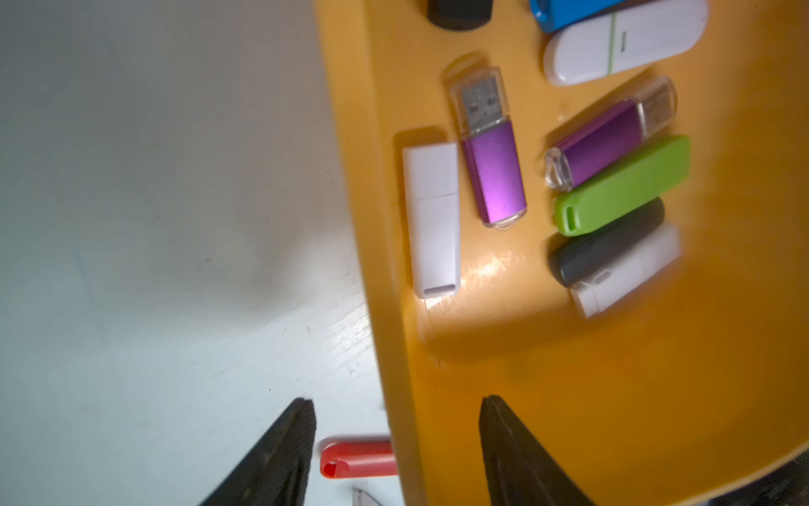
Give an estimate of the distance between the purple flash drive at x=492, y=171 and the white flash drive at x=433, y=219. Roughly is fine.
About 3 centimetres, straight-line.
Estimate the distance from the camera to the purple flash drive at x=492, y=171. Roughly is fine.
That's 10 centimetres.
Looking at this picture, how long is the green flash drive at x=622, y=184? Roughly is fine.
close to 6 centimetres
